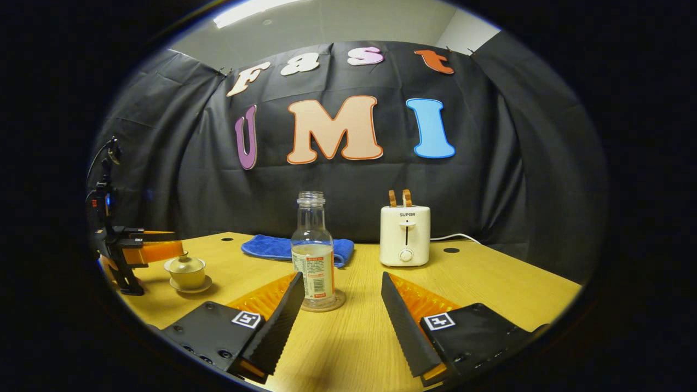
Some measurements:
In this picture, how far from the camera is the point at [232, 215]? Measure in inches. It's roughly 29.8 inches from the lens.
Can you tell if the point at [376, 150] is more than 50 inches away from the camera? No.
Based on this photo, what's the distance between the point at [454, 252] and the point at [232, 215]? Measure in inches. About 38.6 inches apart.
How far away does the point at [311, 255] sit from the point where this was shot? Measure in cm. Estimated at 20.2 centimeters.
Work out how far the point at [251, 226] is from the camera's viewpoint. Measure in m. The camera is 0.741 meters from the point at [251, 226].
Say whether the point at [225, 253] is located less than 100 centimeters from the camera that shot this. Yes.
